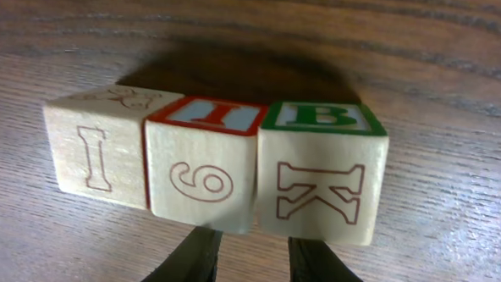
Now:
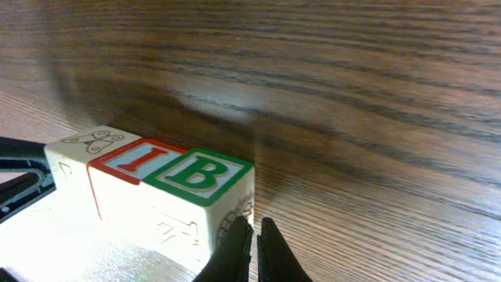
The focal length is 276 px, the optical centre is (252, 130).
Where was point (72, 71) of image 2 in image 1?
[51, 9]
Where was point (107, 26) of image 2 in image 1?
out of view
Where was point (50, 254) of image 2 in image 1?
out of view
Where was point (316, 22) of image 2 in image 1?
out of view
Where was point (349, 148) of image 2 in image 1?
[462, 80]
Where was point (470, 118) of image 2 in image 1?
out of view
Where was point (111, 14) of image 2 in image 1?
out of view
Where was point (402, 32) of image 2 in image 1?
out of view
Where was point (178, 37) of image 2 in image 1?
out of view
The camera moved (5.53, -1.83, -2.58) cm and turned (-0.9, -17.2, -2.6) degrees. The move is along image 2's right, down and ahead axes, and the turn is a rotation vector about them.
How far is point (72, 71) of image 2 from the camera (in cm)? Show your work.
In image 1: (51, 9)
Lens distortion: small
Corrected for the turn = (51, 9) rotated by (0.9, 17.2, 2.6) degrees = (162, 16)
Shift in x = 162 - 72 = 90 px
Pixels from centre = 162 - 252 = -90 px
Depth = (focal length · move right - pixels from centre · move ahead) / shift = (276 · 5.53 - (-90) · (-2.58)) / 90 = (1526.28 - 232.2) / 90 = 1294.08 / 90 = 14.4 cm
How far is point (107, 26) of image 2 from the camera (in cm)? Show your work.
In image 1: out of view, so can't triangulate
Depth ≈ 11.9 cm
